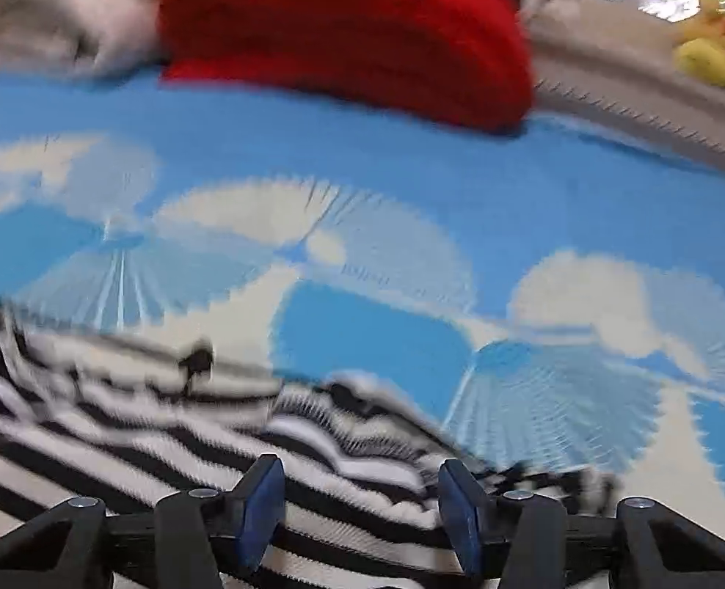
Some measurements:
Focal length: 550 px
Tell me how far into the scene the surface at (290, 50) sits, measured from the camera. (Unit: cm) 74.2 centimetres
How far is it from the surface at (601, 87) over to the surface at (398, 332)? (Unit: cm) 101.2 centimetres
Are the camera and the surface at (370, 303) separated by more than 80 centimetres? no
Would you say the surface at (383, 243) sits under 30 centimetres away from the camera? no
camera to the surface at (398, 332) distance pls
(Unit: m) 0.357 metres
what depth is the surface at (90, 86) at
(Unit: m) 0.778 metres
